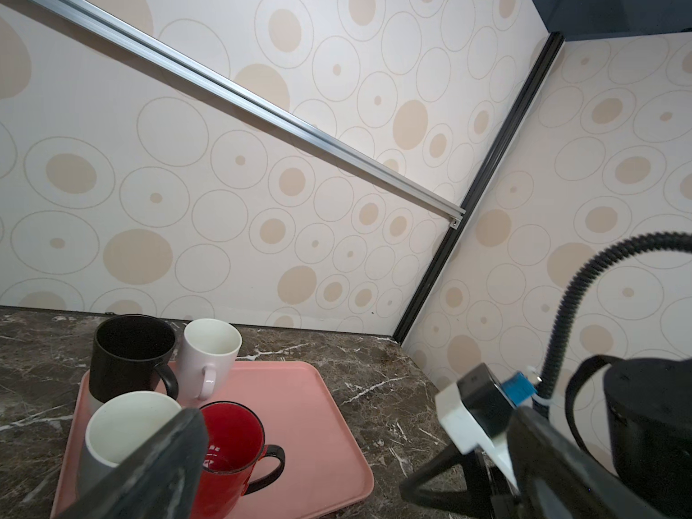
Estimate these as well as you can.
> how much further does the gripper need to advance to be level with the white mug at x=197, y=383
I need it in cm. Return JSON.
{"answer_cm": 23.6}
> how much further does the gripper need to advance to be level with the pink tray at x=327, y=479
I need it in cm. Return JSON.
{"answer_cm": 19.4}
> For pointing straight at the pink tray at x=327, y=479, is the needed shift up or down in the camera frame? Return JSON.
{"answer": "down"}
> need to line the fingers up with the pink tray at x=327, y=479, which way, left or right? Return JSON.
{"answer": "left"}
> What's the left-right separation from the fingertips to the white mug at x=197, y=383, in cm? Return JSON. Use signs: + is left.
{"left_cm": 21.8}
